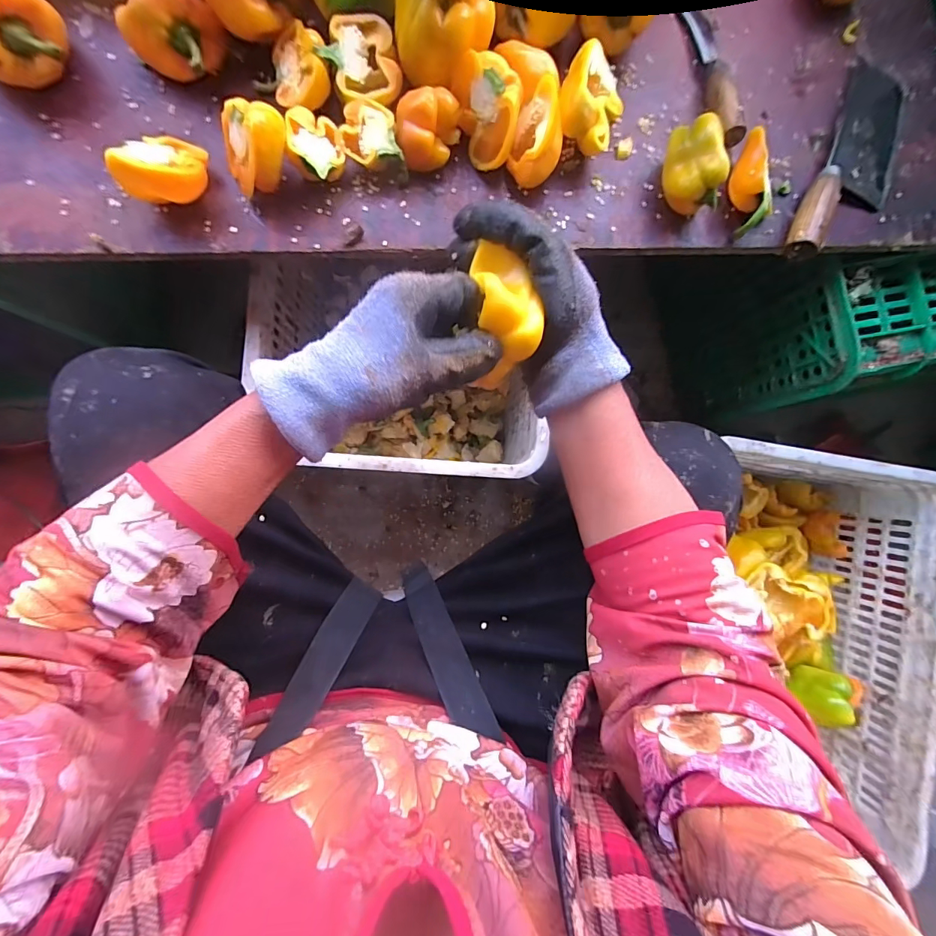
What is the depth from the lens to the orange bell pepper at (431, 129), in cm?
40.5
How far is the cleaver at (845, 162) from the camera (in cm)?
44.1
